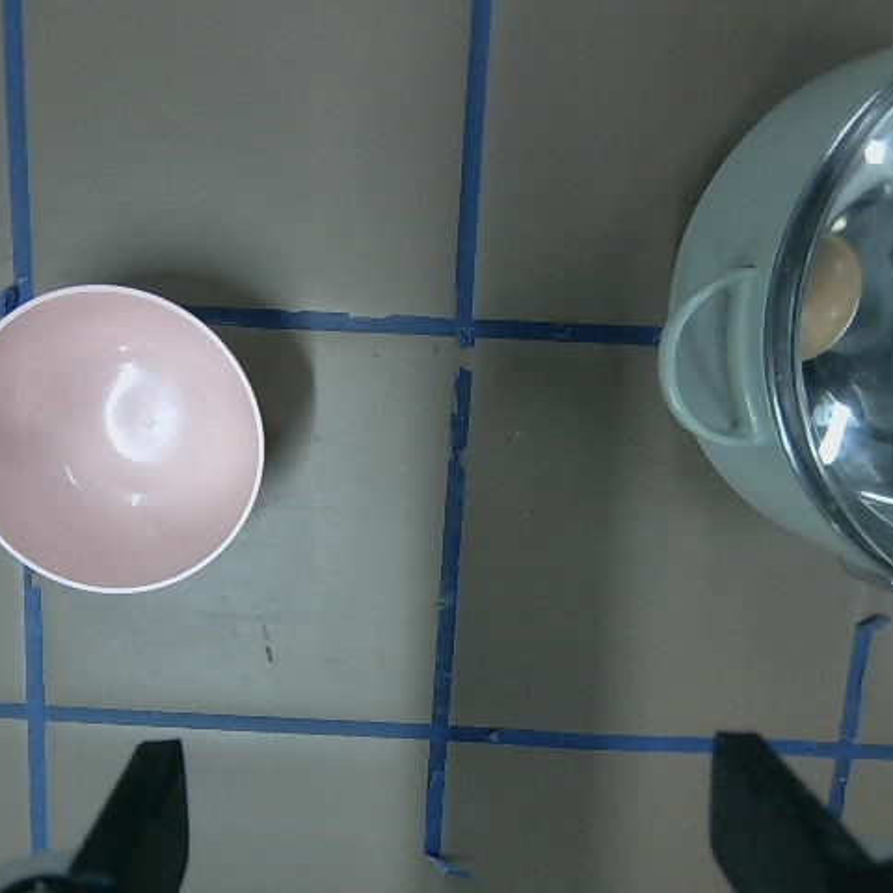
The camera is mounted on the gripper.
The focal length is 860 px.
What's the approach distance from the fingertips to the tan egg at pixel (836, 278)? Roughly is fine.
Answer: 24 centimeters
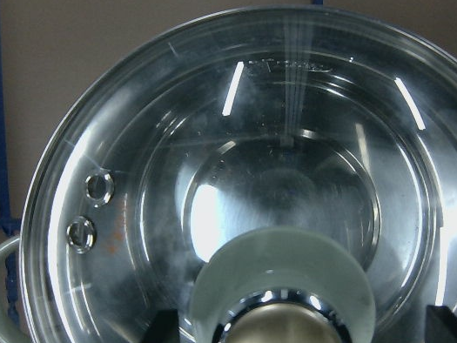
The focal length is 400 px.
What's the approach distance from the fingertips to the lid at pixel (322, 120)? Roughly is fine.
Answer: 11 centimeters
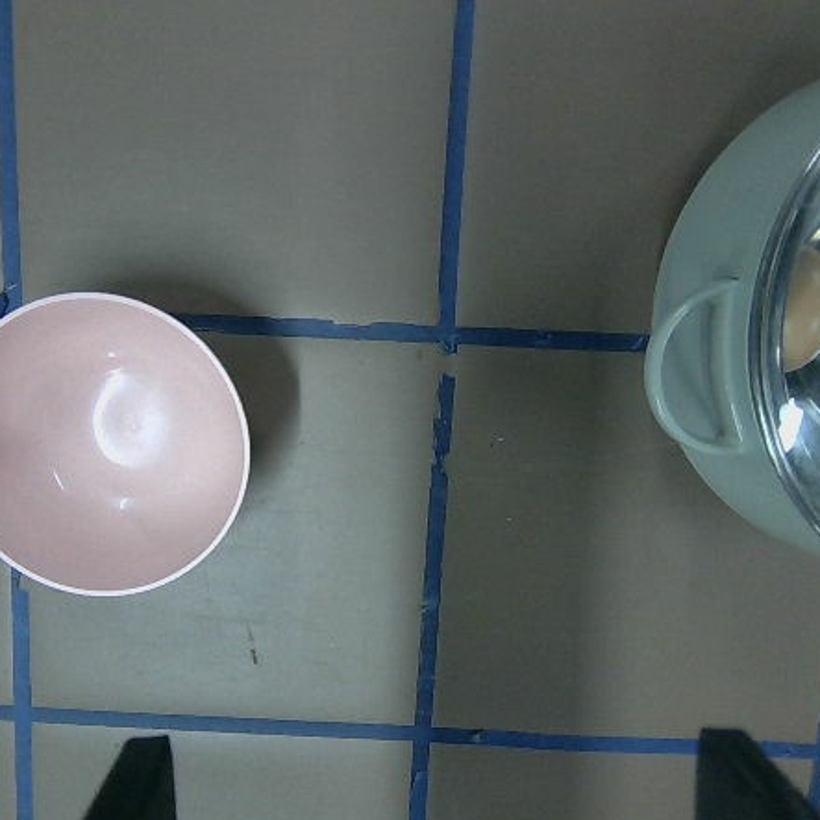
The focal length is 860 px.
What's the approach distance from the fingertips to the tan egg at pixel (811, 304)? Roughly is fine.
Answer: 24 centimeters
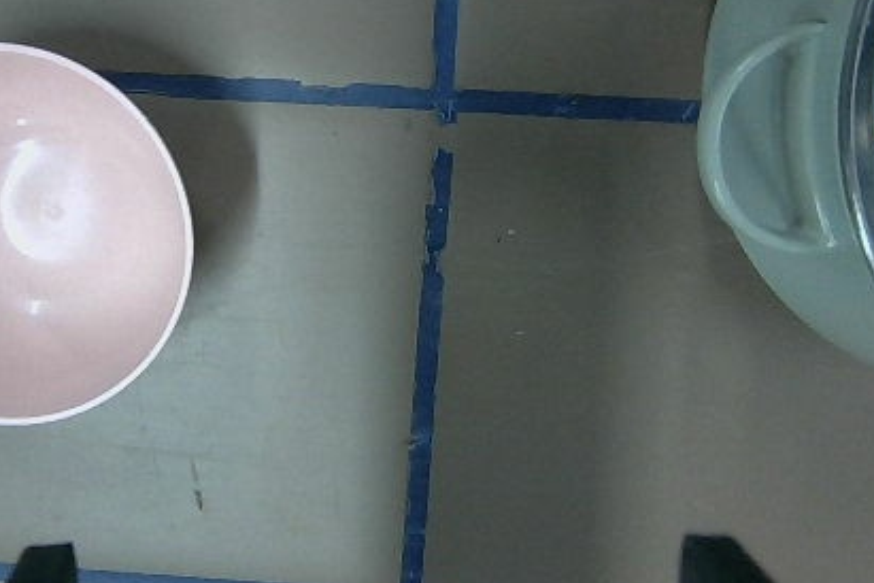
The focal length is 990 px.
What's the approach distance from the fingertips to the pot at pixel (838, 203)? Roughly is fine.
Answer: 15 centimeters
